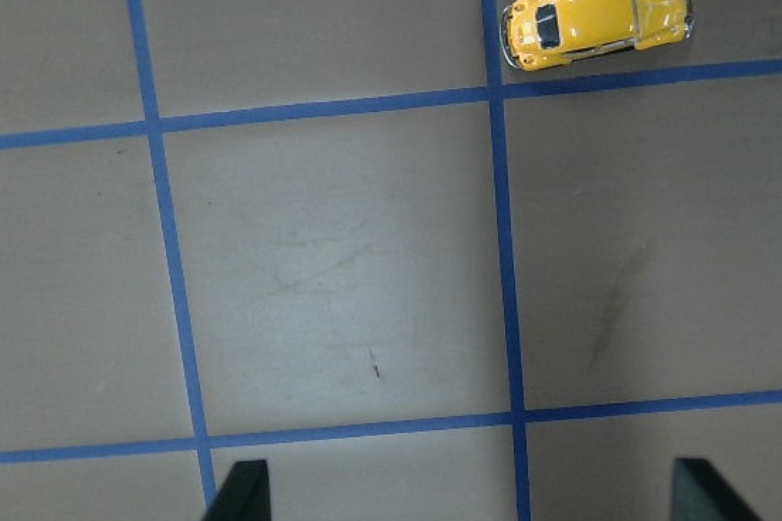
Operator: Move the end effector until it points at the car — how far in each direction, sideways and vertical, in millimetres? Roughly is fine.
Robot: right by 123 millimetres / up by 171 millimetres
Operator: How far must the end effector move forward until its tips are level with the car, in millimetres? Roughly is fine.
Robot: approx. 272 millimetres
